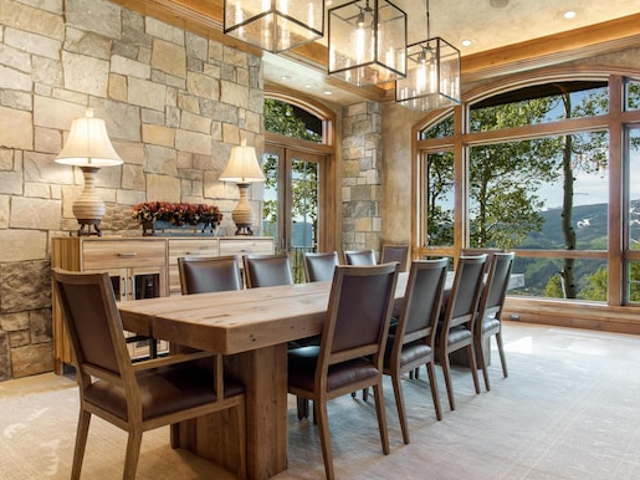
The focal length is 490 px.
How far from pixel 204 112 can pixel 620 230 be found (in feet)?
14.7

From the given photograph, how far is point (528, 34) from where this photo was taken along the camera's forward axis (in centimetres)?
554

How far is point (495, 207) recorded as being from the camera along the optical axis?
628 cm

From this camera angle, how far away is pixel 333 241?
23.5 ft

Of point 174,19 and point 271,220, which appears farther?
point 271,220

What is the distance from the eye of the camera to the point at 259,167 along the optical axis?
4800 mm

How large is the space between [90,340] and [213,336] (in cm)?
54

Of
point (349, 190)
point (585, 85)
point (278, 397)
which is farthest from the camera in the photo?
point (349, 190)

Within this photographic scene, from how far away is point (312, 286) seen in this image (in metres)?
3.18

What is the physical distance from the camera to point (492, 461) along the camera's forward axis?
222cm

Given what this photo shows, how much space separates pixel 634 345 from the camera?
15.1 ft

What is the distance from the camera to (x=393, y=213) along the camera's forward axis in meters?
7.06

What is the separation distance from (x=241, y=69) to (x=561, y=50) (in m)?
3.47

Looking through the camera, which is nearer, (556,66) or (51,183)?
(51,183)

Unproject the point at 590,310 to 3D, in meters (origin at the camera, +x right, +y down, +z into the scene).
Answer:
(2.97, 0.77, 5.39)

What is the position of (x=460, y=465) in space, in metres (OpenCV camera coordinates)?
(0.62, 1.00, 2.18)

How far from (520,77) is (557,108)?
57 cm

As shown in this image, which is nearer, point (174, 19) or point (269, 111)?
point (174, 19)

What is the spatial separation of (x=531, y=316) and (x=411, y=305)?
391 cm

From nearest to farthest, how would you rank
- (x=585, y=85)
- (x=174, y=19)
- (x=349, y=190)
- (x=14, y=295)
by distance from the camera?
(x=14, y=295)
(x=174, y=19)
(x=585, y=85)
(x=349, y=190)

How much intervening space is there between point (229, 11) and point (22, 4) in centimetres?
197

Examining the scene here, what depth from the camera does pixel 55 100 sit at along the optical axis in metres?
3.74

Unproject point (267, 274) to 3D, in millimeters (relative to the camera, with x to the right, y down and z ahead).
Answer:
(-360, 236, 3407)
